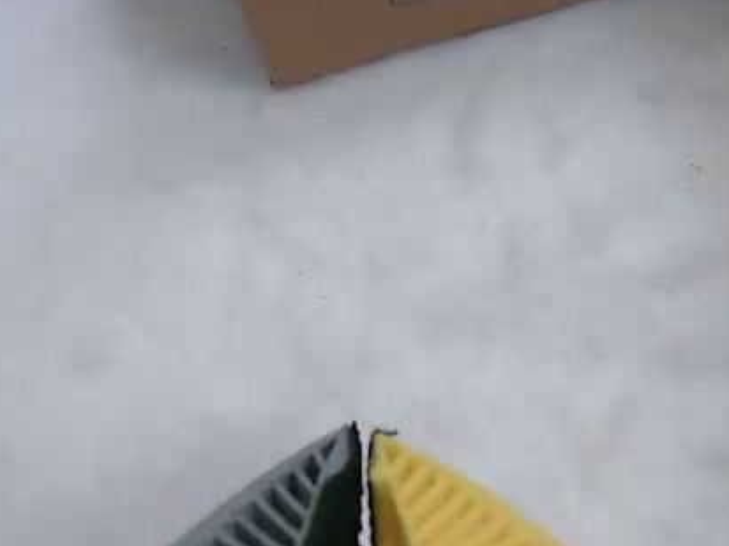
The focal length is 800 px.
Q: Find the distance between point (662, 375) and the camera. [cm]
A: Roughly 16.8 centimeters from the viewpoint.
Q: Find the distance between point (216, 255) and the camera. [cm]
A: Roughly 20.4 centimeters from the viewpoint.
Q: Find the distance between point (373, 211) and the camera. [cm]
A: Roughly 20.0 centimeters from the viewpoint.
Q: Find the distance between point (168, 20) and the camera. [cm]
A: Roughly 24.6 centimeters from the viewpoint.
